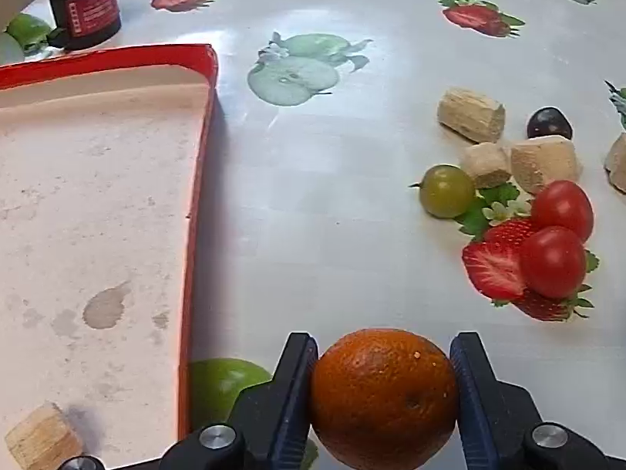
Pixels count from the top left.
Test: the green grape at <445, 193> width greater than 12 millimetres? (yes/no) Yes
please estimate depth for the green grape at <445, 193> Close to 226 millimetres.
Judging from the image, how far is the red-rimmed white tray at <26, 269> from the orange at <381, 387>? About 198 millimetres, straight-line.
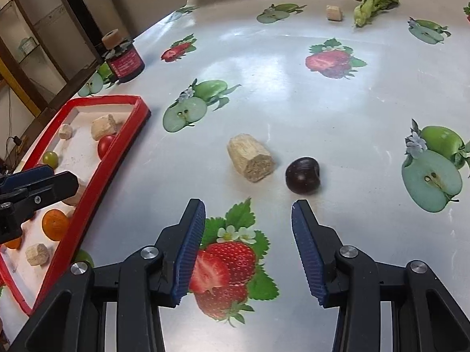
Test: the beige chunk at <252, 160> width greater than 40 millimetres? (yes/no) No
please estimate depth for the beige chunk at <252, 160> Close to 188 millimetres.
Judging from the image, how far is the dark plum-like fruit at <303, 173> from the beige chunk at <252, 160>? About 40 millimetres, straight-line.
